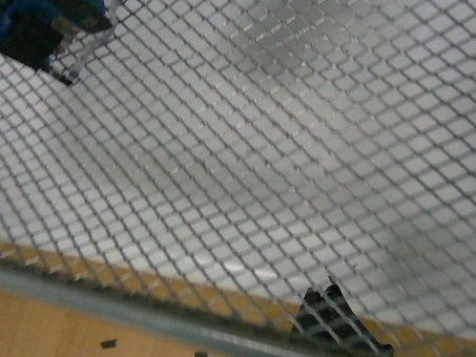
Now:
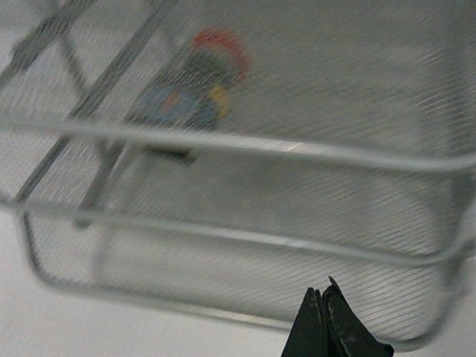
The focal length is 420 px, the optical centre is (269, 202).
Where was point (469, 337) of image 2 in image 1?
out of view
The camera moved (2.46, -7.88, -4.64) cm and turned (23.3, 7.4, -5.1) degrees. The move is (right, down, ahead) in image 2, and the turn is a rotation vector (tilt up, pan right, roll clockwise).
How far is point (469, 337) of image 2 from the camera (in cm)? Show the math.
In image 1: out of view, so can't triangulate
Depth by eye ~ 23.5 cm
